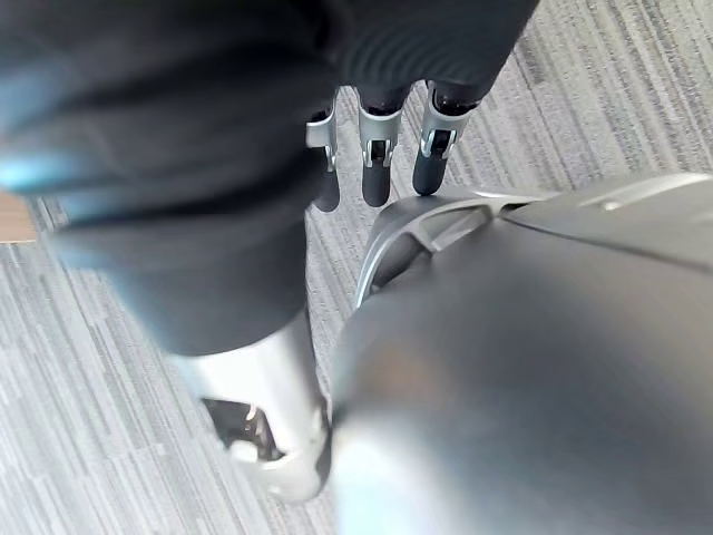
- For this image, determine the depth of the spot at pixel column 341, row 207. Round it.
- Depth: 60 centimetres.
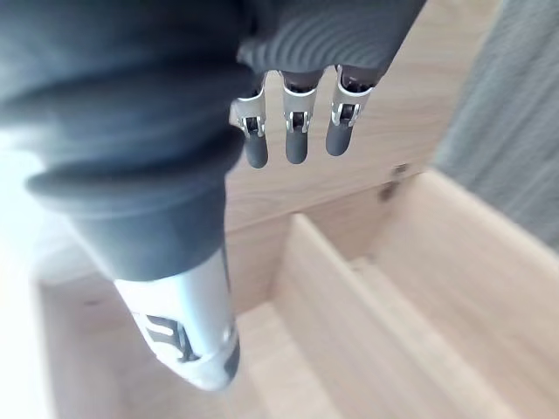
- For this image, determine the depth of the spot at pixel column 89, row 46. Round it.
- Depth: 4 centimetres.
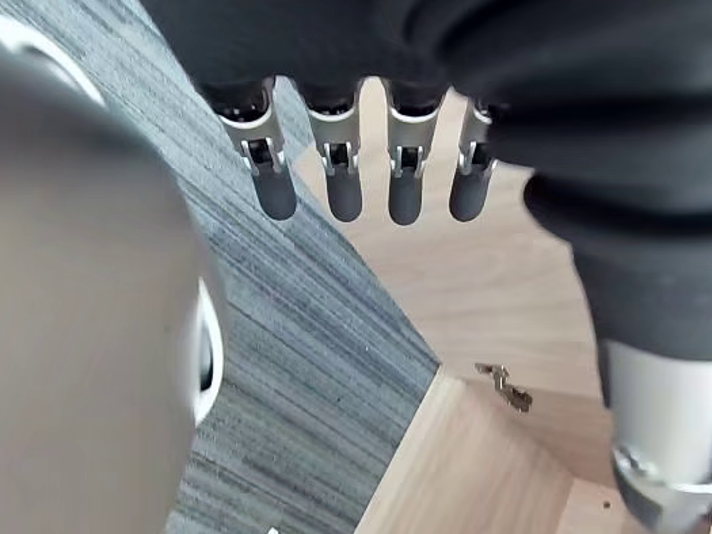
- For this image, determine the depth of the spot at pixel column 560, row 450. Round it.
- Depth: 66 centimetres.
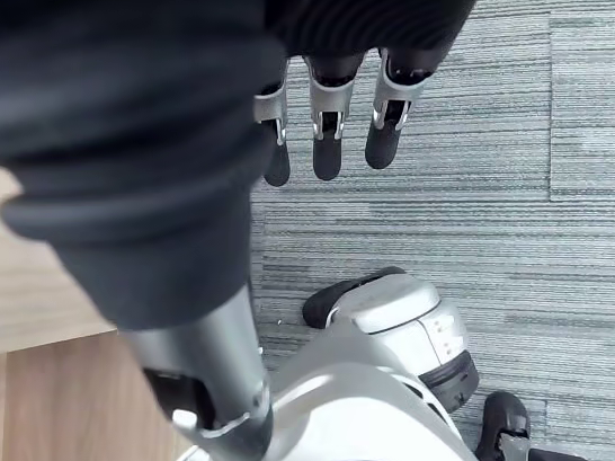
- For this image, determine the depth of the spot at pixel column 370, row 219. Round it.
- Depth: 59 centimetres.
